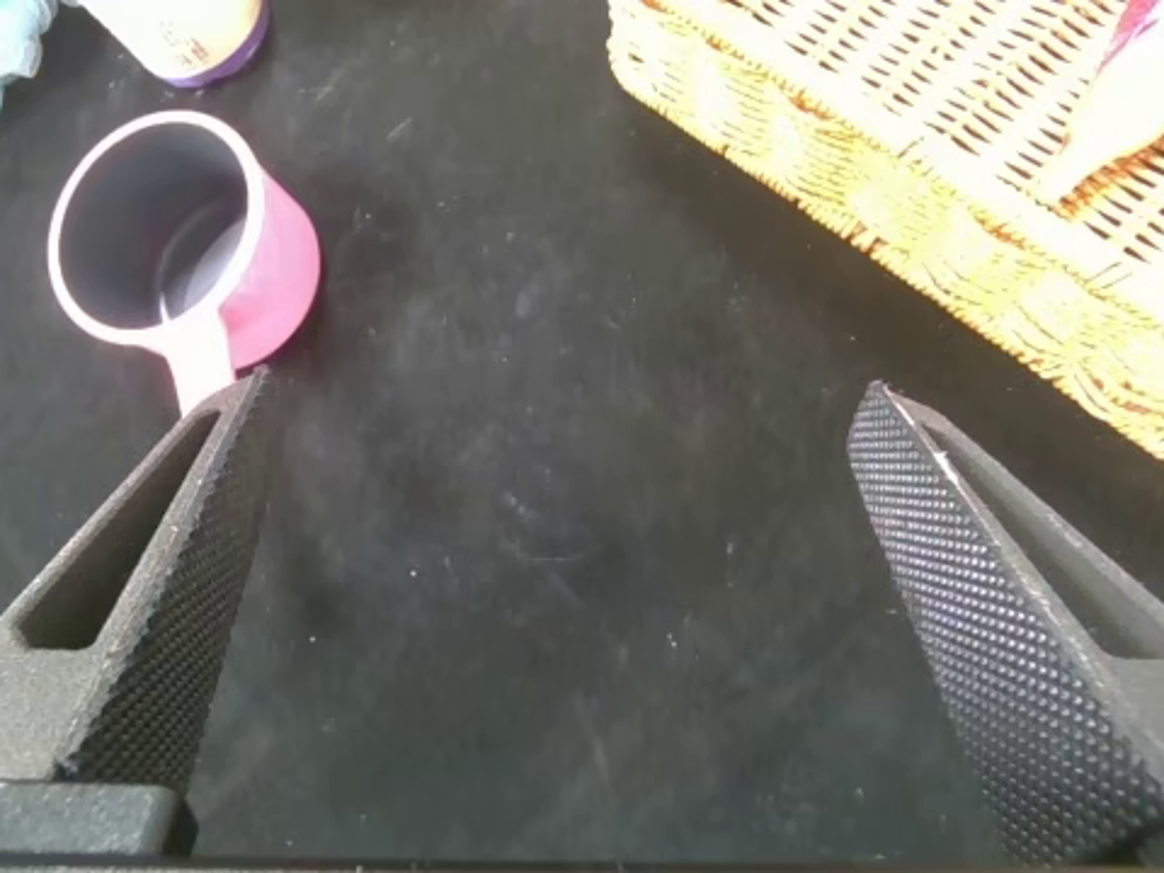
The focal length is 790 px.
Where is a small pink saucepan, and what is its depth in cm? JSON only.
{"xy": [180, 234], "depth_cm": 34.4}
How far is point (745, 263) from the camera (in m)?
0.274
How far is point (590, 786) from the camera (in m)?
0.254
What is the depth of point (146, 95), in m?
0.363
